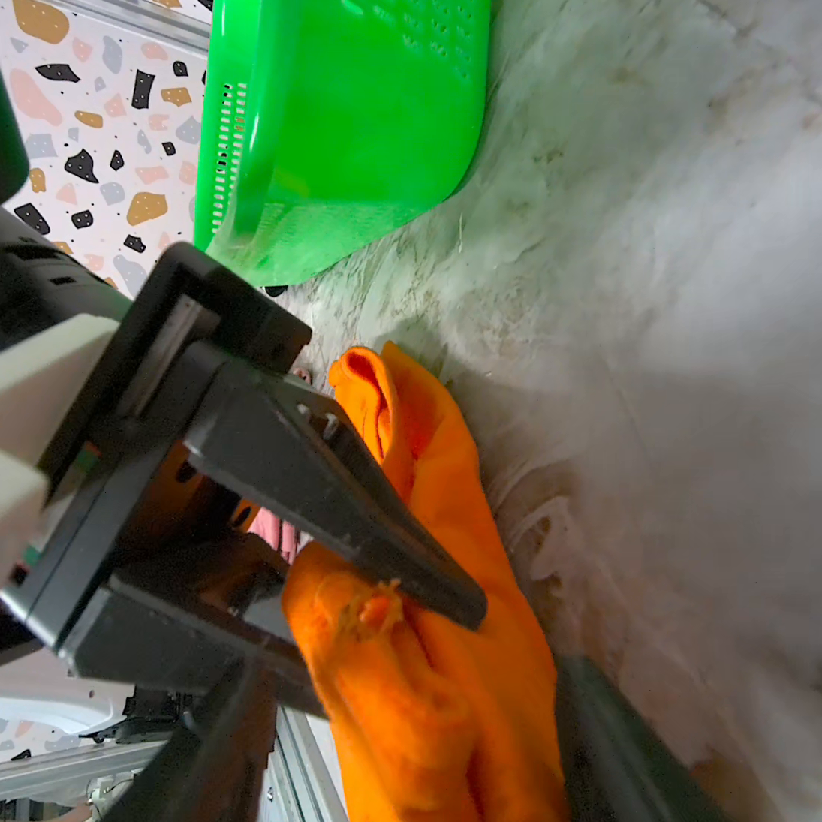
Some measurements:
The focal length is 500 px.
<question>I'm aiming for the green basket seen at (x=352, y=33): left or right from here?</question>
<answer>That's left.</answer>
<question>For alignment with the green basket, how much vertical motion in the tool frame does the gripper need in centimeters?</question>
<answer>Just 11.3 centimetres up.</answer>
